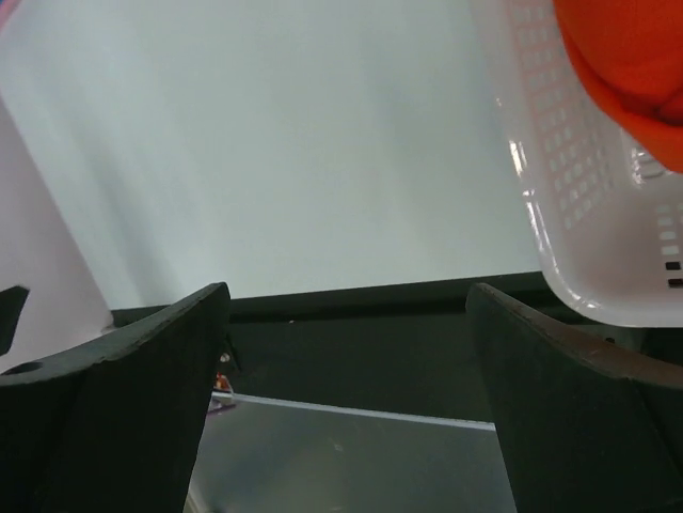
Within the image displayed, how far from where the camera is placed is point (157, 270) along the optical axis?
621mm

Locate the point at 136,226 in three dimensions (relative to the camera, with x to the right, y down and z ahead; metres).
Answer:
(-0.313, -0.050, 0.607)

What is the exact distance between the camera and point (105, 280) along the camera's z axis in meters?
0.72

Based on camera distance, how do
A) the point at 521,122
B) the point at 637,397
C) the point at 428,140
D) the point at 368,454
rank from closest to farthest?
1. the point at 637,397
2. the point at 521,122
3. the point at 428,140
4. the point at 368,454

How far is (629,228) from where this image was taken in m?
0.27

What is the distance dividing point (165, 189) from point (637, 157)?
1.681 ft

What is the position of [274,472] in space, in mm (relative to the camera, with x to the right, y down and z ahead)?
(-111, 338, 641)

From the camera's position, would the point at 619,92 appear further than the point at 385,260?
No

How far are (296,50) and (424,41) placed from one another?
0.12 metres

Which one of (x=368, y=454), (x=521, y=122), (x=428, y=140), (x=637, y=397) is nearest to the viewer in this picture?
(x=637, y=397)

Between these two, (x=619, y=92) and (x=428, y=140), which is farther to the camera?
(x=428, y=140)

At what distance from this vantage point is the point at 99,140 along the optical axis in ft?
1.90

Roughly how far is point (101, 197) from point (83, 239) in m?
0.13

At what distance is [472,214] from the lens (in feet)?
1.13

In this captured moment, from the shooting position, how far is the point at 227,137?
0.45 metres

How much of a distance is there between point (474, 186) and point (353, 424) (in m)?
0.33

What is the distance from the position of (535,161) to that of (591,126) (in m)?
0.07

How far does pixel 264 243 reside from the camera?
0.48 m

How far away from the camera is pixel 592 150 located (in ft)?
0.83

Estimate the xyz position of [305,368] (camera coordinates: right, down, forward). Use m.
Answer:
(-0.050, 0.138, 0.519)

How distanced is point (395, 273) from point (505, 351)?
11.35 inches

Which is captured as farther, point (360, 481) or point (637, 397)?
point (360, 481)

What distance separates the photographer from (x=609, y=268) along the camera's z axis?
0.24 metres
